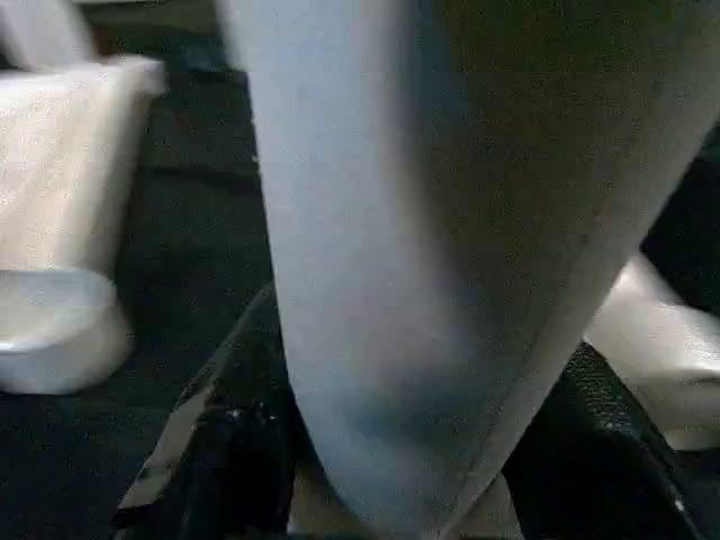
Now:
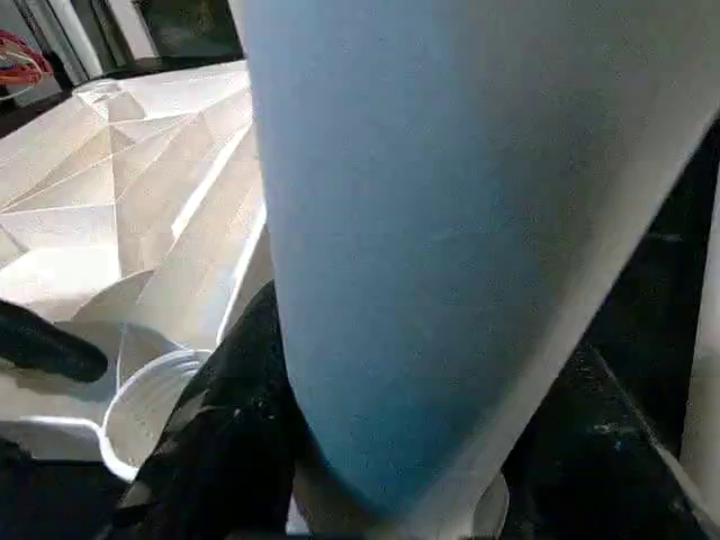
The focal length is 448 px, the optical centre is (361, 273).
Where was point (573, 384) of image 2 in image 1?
on the gripper
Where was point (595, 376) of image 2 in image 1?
on the gripper
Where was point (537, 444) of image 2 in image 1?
on the gripper
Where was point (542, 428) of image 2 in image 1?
on the gripper
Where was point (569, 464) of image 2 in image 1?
on the gripper
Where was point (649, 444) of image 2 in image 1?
on the gripper
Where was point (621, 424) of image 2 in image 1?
on the gripper
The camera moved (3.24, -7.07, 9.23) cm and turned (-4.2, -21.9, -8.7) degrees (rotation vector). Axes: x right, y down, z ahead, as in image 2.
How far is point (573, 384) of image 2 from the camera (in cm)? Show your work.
In image 1: it moves with the camera, so can't triangulate
Depth by eye ≈ 7.1 cm
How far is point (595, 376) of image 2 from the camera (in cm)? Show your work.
In image 1: it moves with the camera, so can't triangulate
Depth by eye ≈ 7.2 cm
